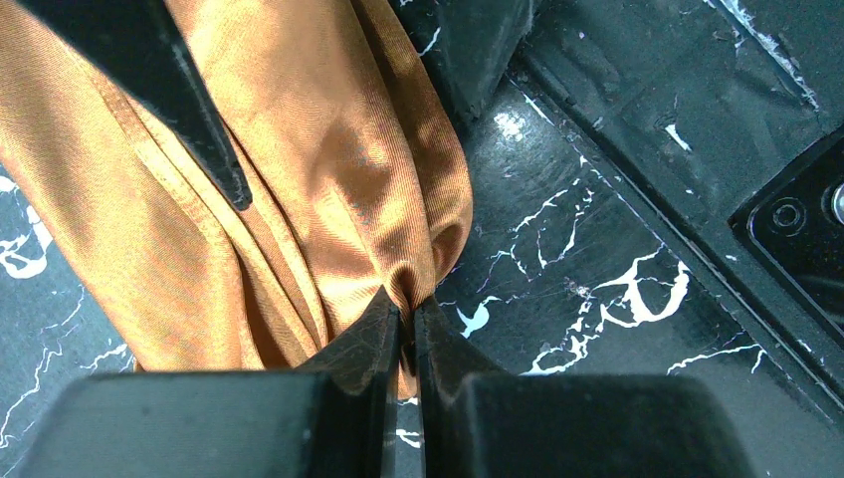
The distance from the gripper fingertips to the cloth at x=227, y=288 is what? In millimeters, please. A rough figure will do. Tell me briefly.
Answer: Around 77 mm, I'd say.
